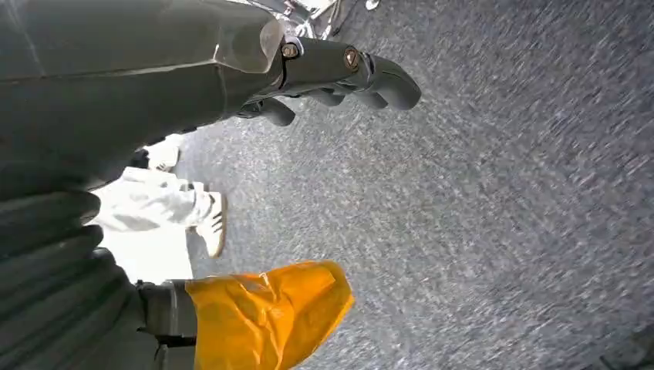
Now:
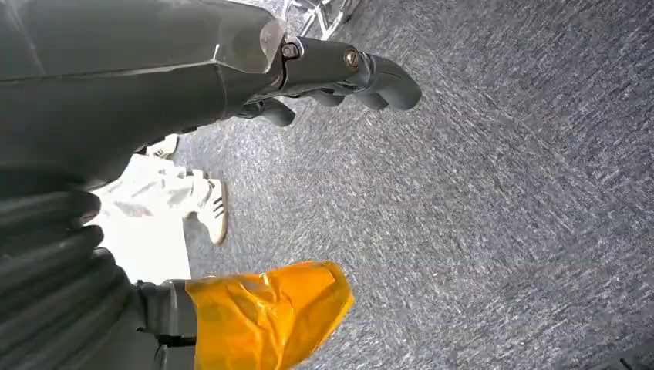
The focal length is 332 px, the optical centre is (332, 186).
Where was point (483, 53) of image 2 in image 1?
[464, 62]
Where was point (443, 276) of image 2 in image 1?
[434, 281]
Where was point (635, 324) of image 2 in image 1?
[614, 322]
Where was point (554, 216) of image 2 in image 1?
[535, 219]
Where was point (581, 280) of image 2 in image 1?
[563, 281]
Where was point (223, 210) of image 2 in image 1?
[221, 225]
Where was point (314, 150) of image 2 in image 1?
[308, 160]
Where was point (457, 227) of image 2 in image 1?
[445, 232]
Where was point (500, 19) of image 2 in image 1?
[479, 29]
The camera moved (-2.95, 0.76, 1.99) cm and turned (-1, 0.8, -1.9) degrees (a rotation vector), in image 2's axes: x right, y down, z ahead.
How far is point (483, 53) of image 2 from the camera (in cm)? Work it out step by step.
In image 1: (464, 62)
Lens distortion: small
Corrected for the turn = (464, 62) rotated by (1, -0.8, 1.9) degrees = (464, 60)
Shift in x = 464 - 483 = -19 px
Pixels from centre = 464 - 332 = 132 px
Depth = (focal length * move right - pixels from centre * move ahead) / shift = (332 * (-2.95) - 132 * 1.99) / (-19) = (-979.4 - 262.68) / (-19) = -1242.08 / (-19) = 65.4 cm
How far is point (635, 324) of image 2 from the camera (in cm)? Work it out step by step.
In image 1: (614, 322)
Lens distortion: small
Corrected for the turn = (614, 322) rotated by (1, -0.8, 1.9) degrees = (600, 323)
Shift in x = 600 - 635 = -35 px
Pixels from centre = 600 - 332 = 268 px
Depth = (focal length * move right - pixels from centre * move ahead) / shift = (332 * (-2.95) - 268 * 1.99) / (-35) = (-979.4 - 533.32) / (-35) = -1512.72 / (-35) = 43.2 cm
